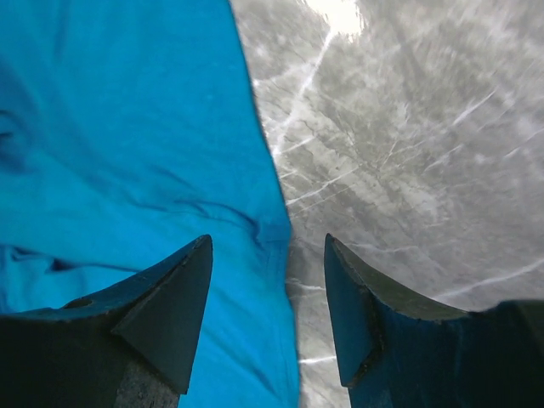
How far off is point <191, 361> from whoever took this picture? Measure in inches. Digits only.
4.7
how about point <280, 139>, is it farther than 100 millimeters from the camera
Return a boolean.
true
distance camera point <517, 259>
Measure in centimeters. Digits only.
14.8
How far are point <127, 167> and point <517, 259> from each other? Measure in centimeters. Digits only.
20.6
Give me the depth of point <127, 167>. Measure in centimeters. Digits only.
19.4
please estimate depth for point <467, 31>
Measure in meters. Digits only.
0.125
